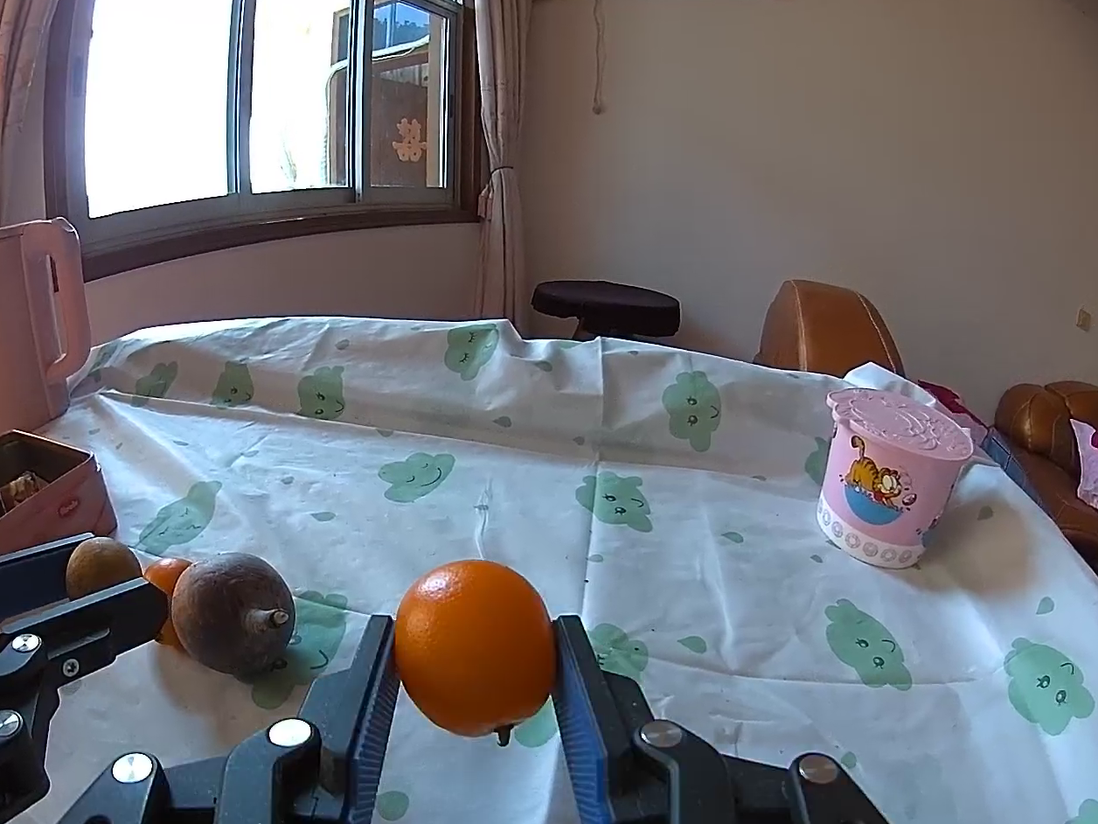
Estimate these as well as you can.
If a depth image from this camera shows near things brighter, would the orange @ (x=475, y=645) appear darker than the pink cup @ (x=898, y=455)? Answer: no
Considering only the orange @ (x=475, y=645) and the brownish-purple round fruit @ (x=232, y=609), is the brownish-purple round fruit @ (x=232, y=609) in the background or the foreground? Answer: the background
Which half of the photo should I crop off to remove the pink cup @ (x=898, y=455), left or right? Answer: right
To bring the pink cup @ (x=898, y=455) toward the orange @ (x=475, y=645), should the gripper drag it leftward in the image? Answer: yes
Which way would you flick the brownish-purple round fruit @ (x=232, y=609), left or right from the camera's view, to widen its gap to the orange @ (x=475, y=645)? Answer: left
